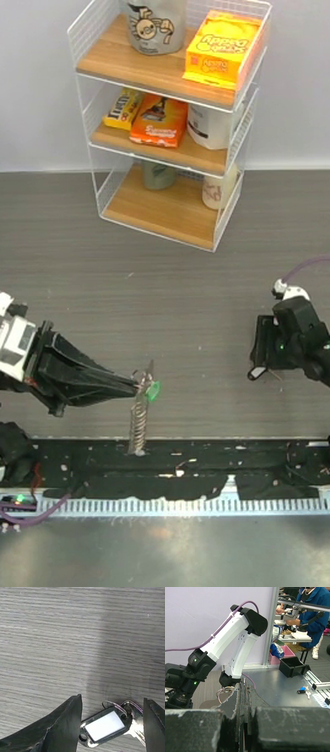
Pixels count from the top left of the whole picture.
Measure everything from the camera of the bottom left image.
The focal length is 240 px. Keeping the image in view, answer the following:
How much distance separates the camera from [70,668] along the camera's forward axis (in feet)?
0.564

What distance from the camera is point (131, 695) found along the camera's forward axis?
0.524 feet

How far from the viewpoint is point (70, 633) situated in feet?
0.542

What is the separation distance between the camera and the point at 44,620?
170 mm

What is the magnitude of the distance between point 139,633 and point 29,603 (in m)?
0.080

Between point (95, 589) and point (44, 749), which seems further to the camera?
point (95, 589)

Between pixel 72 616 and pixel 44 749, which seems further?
pixel 72 616

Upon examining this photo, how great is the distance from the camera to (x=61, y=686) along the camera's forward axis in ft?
0.584

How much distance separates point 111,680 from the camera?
162 mm

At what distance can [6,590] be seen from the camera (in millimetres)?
175

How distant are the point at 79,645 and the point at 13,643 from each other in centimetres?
5.3

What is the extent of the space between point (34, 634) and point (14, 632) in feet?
0.055

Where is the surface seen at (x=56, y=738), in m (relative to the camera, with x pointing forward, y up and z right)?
(0.091, -0.026, -0.010)

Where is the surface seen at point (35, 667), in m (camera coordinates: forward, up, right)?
(0.182, 0.001, -0.034)

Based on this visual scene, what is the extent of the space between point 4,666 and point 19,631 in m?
0.032

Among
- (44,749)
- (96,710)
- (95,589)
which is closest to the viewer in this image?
(44,749)

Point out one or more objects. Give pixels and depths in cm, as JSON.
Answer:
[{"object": "keys", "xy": [105, 726], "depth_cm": 16.9}]

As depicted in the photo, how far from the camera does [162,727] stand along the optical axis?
0.297 ft
